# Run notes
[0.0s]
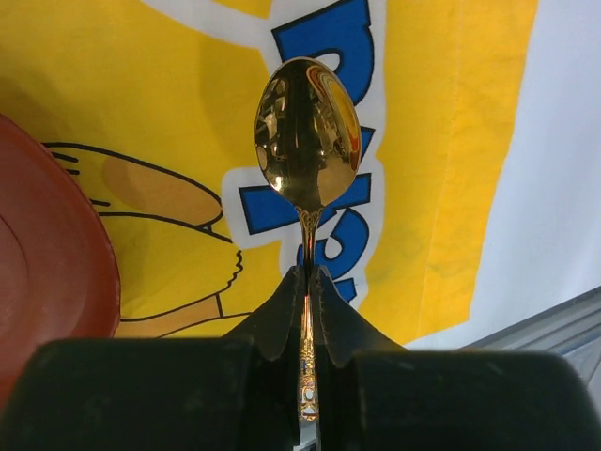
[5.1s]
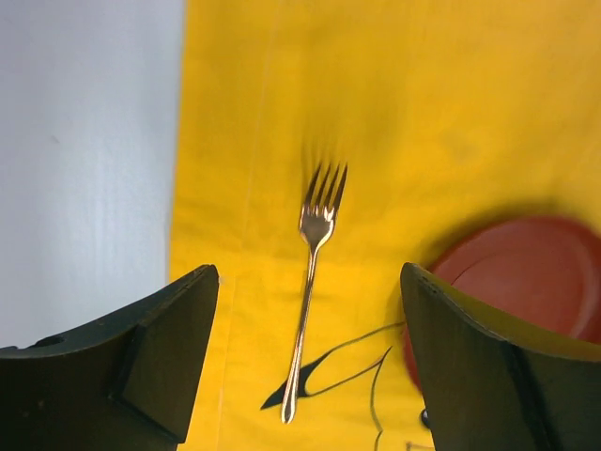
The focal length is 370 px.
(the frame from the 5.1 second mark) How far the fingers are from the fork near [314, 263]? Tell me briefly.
The distance from the fingertips to the fork near [314, 263] is 9.9 centimetres.

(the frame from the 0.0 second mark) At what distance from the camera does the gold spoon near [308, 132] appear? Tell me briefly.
The distance between the lens and the gold spoon near [308, 132] is 11.6 centimetres.

